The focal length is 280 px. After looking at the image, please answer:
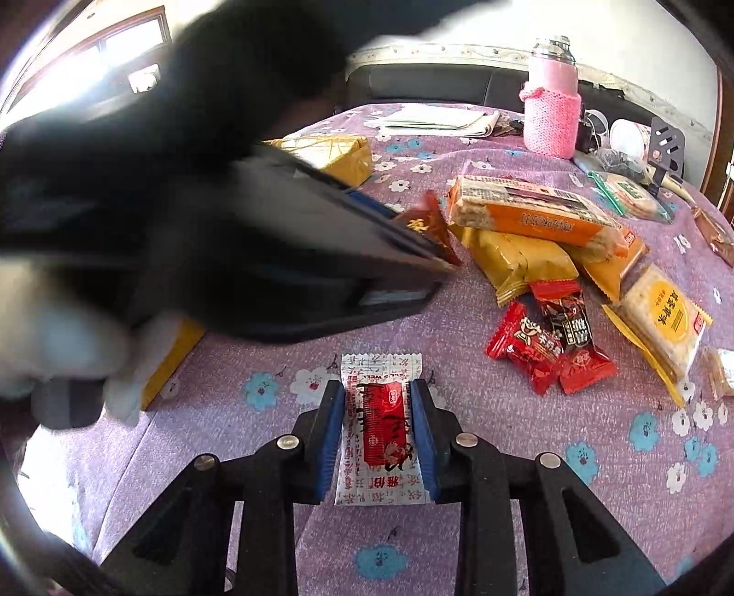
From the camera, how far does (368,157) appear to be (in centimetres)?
26.9

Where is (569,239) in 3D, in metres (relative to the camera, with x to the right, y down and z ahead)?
(0.121, -0.038, 0.136)

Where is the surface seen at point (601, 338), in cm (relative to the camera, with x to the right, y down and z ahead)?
(13.8, 2.1, 12.4)

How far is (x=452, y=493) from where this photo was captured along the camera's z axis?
6.0 cm

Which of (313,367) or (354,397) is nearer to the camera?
(354,397)

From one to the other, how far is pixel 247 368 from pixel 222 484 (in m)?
0.096

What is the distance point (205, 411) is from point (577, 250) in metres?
0.246

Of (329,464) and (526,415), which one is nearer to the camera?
(329,464)

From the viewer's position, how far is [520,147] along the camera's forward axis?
322mm

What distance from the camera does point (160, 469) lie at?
108 millimetres

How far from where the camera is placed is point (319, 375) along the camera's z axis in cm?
14.1

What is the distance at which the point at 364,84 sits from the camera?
127.3 centimetres

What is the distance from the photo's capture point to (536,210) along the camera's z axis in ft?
0.444

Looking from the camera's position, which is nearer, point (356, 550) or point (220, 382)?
point (356, 550)

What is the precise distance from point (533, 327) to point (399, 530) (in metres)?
0.108

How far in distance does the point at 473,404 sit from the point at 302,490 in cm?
8.8

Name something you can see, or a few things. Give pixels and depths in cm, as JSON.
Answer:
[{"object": "white-and-red snack packet", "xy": [379, 422], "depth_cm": 10.7}]

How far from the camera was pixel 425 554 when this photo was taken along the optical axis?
0.076 m
